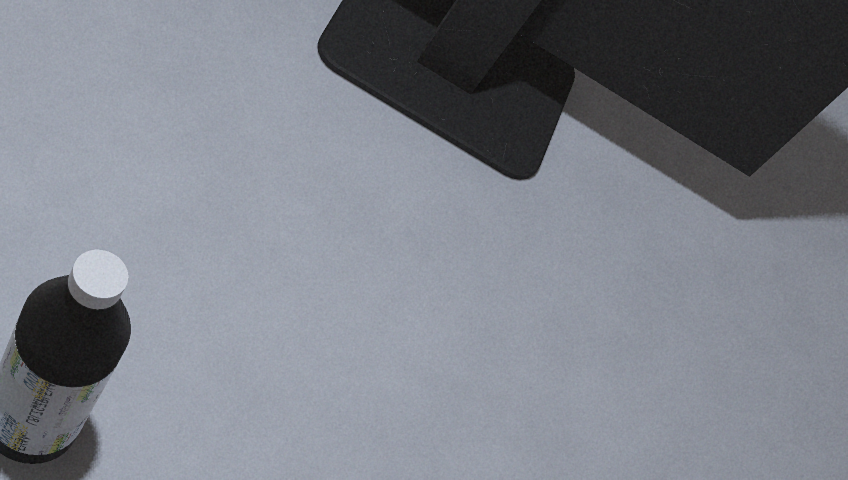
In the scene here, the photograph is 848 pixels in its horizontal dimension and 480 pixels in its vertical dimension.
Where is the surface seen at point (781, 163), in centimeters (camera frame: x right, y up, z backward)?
(35.1, 7.5, -134.6)

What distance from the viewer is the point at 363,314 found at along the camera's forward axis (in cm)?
104.2

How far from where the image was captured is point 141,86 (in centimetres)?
106.5

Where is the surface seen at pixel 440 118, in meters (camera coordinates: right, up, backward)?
(0.014, 0.104, -1.168)

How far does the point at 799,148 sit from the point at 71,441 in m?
0.809

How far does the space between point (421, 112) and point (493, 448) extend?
0.989ft

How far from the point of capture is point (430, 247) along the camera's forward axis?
1.104 metres

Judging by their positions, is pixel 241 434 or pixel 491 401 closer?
pixel 241 434

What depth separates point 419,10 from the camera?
1226mm

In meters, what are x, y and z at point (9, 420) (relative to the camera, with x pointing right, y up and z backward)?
(-0.252, -0.110, -0.834)

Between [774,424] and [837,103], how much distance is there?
427mm

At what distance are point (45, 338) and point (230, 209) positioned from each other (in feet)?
0.972

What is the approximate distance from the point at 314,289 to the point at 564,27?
0.314 meters

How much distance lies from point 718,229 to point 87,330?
0.680m

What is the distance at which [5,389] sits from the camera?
0.818 metres

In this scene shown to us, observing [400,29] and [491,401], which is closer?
[491,401]

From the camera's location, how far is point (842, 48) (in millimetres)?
1072

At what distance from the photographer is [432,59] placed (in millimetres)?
1184

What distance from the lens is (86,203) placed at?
3.249 feet

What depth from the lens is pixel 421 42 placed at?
1206mm

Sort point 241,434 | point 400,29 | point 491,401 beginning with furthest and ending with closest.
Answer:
point 400,29 → point 491,401 → point 241,434

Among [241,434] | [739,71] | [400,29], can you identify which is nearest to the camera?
[241,434]
